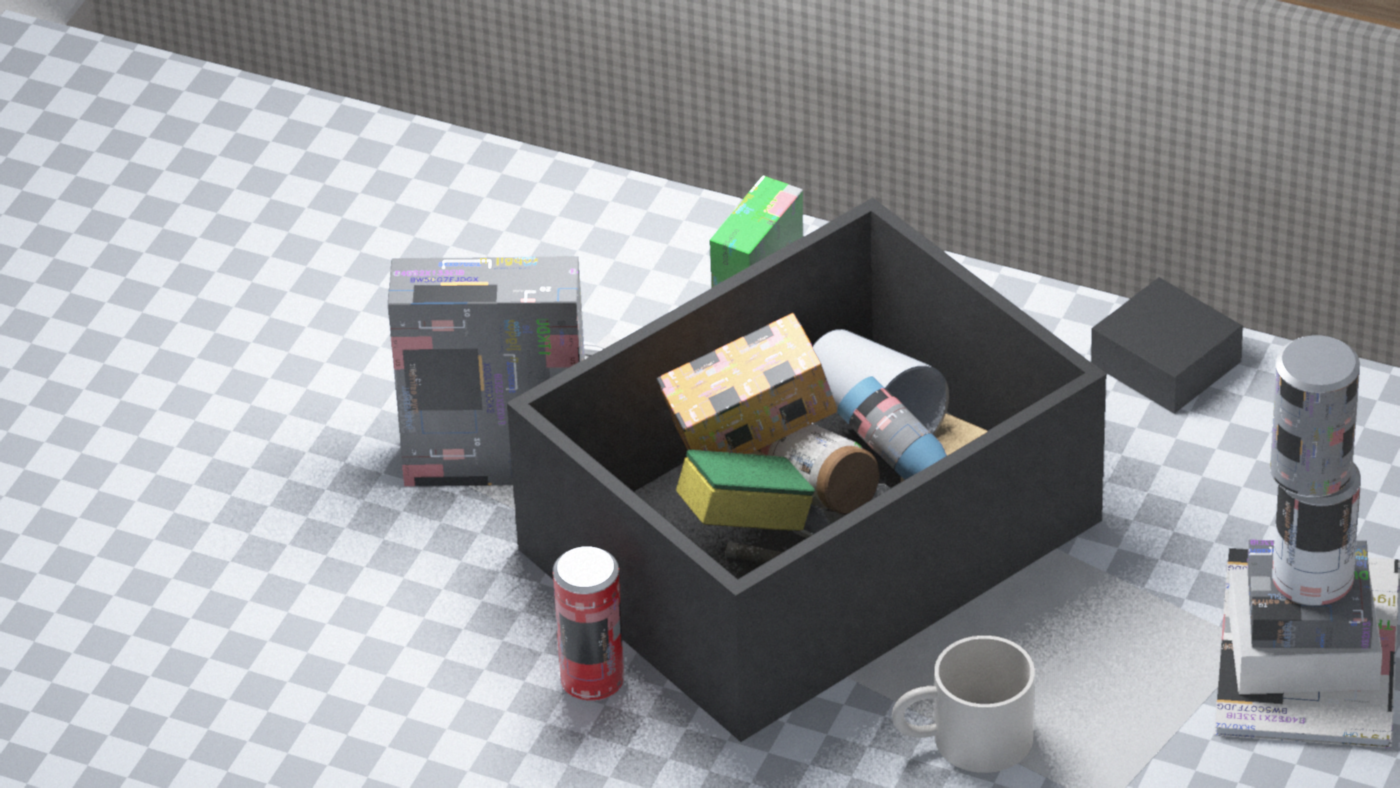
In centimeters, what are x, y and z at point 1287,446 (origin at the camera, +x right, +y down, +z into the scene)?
(46.6, 4.2, 418.6)

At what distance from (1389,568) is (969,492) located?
374mm

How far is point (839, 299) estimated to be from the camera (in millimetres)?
4589

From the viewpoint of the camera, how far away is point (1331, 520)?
4.228 meters

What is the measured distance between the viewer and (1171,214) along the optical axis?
191.17 inches

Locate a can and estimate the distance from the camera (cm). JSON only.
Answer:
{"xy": [1316, 544], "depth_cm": 424.5}

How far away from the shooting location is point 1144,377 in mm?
4602

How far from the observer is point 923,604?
4.392 m

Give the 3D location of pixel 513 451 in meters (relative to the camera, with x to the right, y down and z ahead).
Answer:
(-0.156, 0.048, 4.417)

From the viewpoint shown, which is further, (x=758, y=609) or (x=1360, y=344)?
(x=1360, y=344)

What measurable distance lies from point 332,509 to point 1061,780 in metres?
0.697

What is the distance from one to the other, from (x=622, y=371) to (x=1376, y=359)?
811mm

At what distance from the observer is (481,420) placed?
450.5 centimetres

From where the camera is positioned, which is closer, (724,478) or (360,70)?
(724,478)

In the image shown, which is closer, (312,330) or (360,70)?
(312,330)

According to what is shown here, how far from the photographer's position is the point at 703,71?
4.980m

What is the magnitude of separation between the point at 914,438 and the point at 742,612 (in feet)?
0.845

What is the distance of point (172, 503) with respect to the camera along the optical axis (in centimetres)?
455.4
